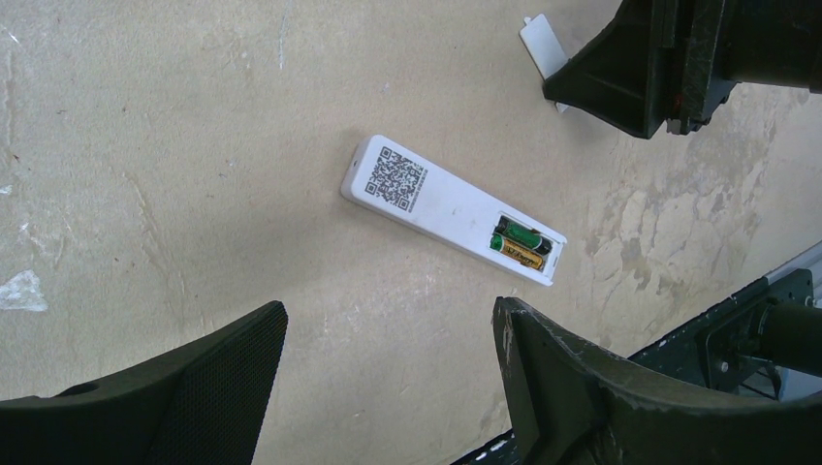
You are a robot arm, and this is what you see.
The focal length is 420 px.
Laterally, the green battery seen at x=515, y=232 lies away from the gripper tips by 7 centimetres right.
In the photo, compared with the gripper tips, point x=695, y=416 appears lower.
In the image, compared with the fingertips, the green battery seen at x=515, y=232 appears higher.
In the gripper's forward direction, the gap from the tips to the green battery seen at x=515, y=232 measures 9 centimetres.
